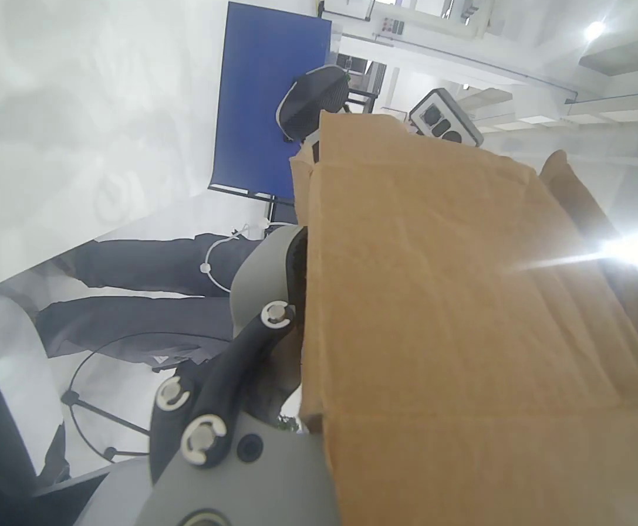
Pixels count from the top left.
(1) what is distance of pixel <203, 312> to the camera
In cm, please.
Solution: It's roughly 78.8 cm from the lens.
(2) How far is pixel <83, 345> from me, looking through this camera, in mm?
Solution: That's 787 mm.
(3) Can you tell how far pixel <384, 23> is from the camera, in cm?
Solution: It's roughly 462.6 cm from the lens.
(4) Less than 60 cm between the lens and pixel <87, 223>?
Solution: yes
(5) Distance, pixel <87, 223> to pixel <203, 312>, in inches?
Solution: About 21.6 in apart.
